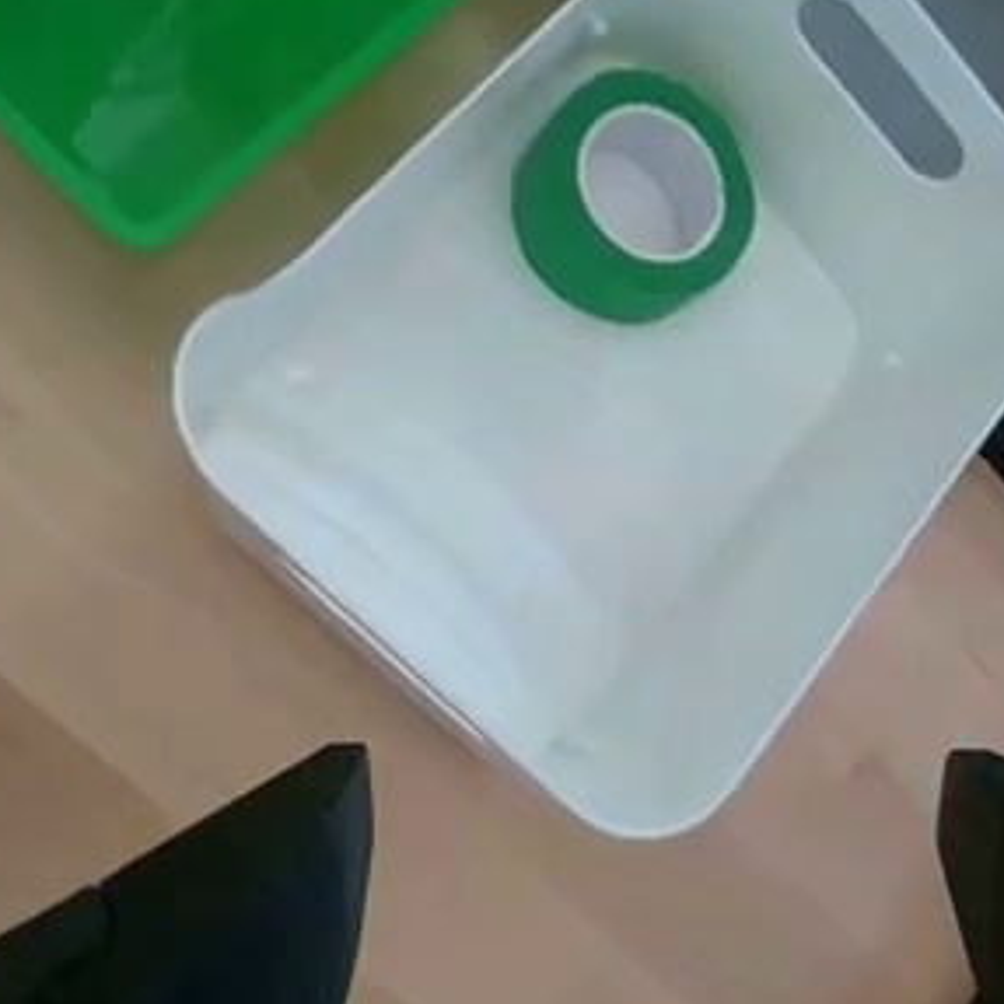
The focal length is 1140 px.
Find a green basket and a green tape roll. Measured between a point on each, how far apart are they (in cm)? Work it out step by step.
Green basket: pixel (152, 82), depth ≈ 27.4 cm
Green tape roll: pixel (631, 176), depth ≈ 30.0 cm
Difference across the image ≈ 11.8 cm
Depth difference = 30.0 - 27.4 = 2.6 cm
Distance = √(difference across the image² + depth difference²) = √(11.8² + 2.6²) = 12.1 cm
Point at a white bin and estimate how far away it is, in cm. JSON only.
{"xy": [592, 508], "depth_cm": 31.1}
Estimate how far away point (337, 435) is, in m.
0.29
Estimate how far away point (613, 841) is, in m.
0.31
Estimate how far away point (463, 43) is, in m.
0.31
